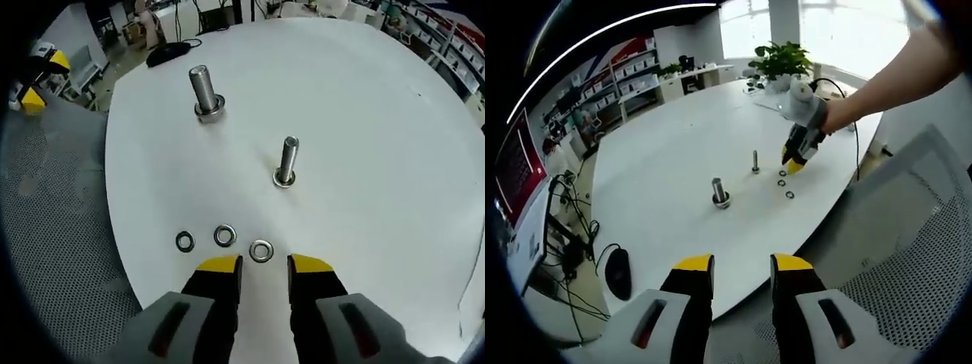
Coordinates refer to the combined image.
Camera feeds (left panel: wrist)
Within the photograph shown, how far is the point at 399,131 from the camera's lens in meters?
0.16

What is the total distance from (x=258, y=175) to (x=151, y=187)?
115 millimetres

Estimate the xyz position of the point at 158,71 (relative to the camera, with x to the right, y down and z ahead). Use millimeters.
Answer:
(-182, -227, 278)

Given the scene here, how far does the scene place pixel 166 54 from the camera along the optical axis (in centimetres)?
28.1

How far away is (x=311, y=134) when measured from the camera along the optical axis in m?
0.17

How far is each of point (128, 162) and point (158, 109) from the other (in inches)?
3.57

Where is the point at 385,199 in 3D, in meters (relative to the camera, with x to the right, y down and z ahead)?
(0.145, 0.019, 0.131)

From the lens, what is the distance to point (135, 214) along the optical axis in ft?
0.53

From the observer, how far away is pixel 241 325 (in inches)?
4.29

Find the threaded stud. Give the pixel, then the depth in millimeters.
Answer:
(286, 162), 115 millimeters

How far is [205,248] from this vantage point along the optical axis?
13.9cm

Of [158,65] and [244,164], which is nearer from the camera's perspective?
[244,164]

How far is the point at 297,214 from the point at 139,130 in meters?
0.23

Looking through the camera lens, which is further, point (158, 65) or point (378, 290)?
point (158, 65)

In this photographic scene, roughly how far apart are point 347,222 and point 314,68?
244 millimetres

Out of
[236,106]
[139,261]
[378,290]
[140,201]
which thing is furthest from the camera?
[236,106]

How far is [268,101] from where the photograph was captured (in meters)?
0.20

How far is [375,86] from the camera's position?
19.6 centimetres
